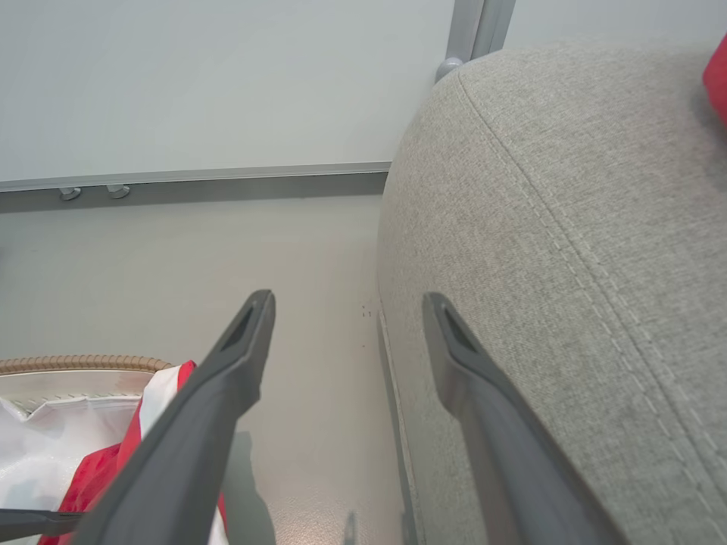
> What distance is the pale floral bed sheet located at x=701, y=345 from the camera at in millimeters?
Not visible.
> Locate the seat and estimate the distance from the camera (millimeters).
x=569, y=228, 155mm
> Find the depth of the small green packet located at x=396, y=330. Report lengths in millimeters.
Not in this picture.
